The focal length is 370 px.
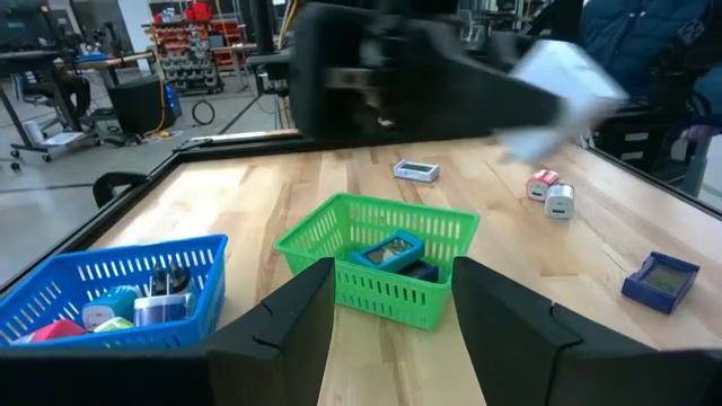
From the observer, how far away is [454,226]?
1.112ft

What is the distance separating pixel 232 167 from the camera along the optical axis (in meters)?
0.648

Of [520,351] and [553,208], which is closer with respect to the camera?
[520,351]

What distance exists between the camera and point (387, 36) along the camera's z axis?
17.0 centimetres

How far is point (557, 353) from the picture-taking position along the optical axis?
0.059m

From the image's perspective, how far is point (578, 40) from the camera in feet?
2.075

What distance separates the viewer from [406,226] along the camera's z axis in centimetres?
35.8

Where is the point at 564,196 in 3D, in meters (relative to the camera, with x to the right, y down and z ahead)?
(0.226, -0.011, 0.410)

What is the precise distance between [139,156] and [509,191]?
3.853 m

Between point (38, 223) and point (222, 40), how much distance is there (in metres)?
3.327

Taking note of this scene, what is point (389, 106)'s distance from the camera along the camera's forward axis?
0.598ft

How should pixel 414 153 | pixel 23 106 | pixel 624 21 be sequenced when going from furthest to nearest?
pixel 23 106 > pixel 624 21 > pixel 414 153

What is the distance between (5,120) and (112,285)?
483.8 centimetres

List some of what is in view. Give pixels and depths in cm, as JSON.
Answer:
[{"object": "green tray", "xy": [378, 254], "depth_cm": 33.3}]

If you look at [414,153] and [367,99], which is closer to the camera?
[367,99]

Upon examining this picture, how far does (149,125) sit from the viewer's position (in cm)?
376.4

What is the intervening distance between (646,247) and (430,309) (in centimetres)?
25.2

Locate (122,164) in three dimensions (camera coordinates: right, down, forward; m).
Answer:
(-2.234, -0.390, 3.346)
